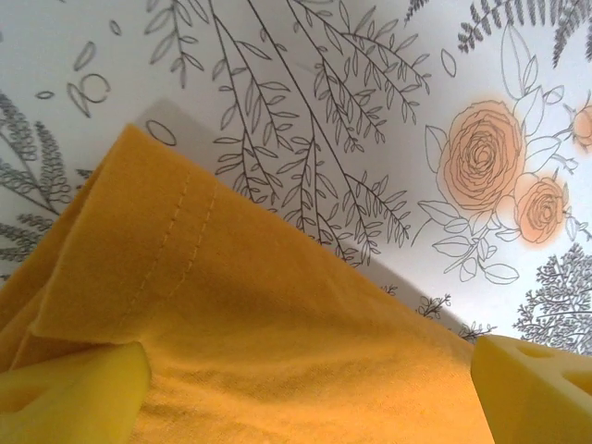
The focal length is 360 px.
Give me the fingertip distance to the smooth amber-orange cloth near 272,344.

Roughly 0.009 m.

